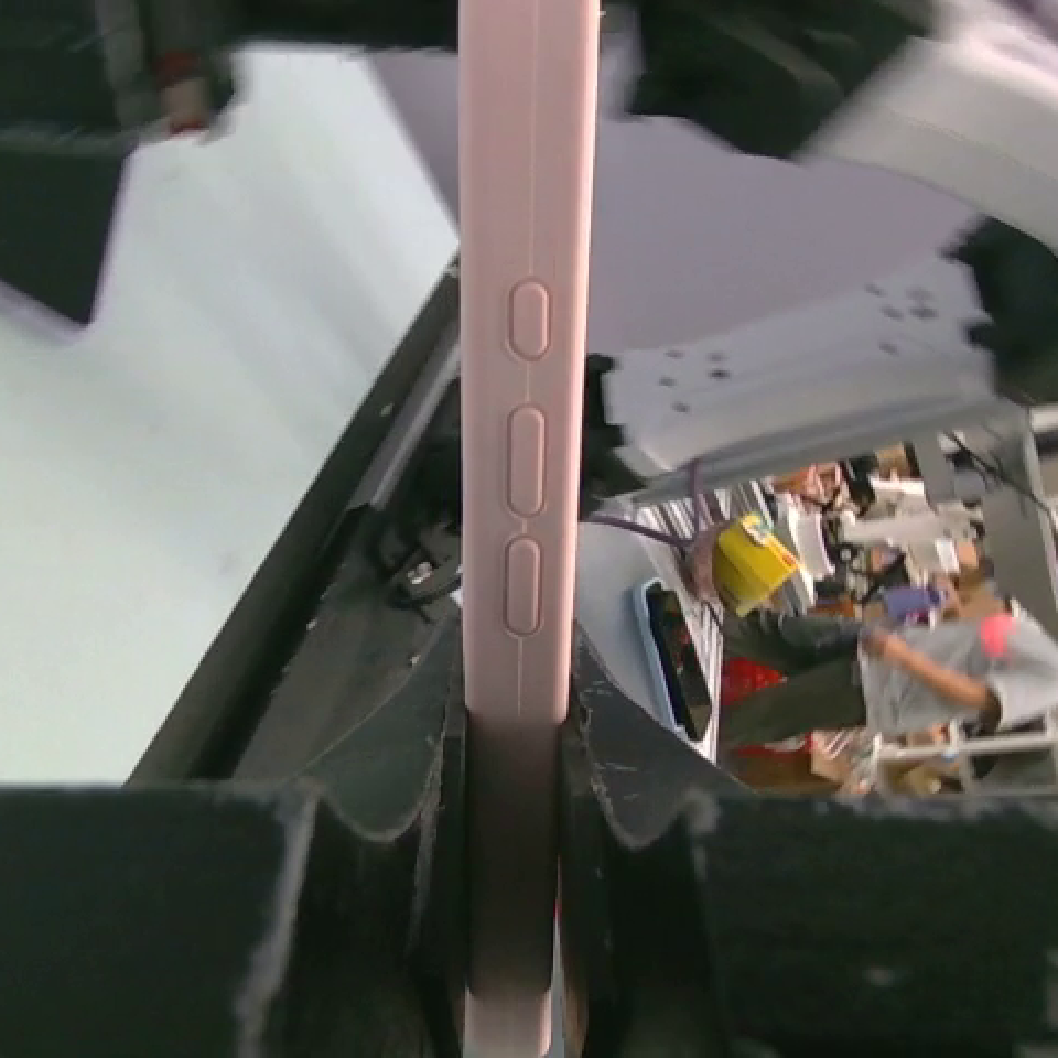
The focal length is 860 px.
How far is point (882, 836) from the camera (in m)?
0.03
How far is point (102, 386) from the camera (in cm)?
37.6
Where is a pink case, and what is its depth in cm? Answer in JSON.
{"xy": [525, 49], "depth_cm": 7.4}
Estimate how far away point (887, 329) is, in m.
0.43
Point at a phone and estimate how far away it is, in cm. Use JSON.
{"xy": [16, 221], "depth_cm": 34.3}
